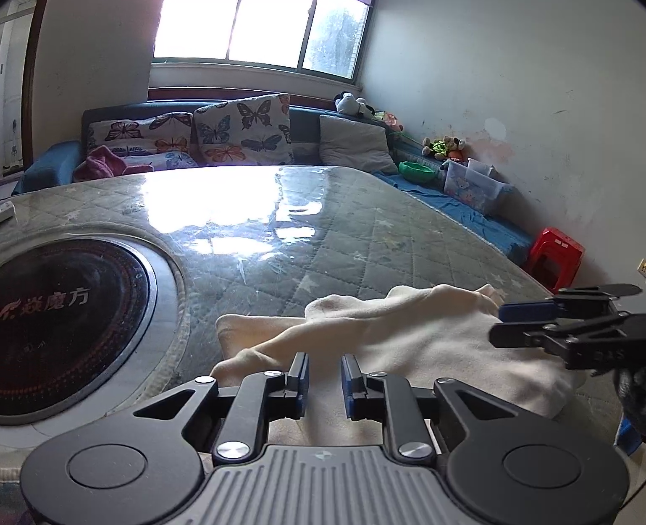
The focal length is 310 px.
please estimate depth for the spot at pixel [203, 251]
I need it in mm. Roughly 300 millimetres from the viewpoint.
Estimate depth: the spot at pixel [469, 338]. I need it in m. Approximately 0.227 metres.
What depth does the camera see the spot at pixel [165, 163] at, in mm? Around 1387 millimetres.
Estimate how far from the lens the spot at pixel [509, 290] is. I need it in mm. It's 363 millimetres away.
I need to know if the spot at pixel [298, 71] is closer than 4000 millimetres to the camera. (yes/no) Yes
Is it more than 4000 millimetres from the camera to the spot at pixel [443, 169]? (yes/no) No
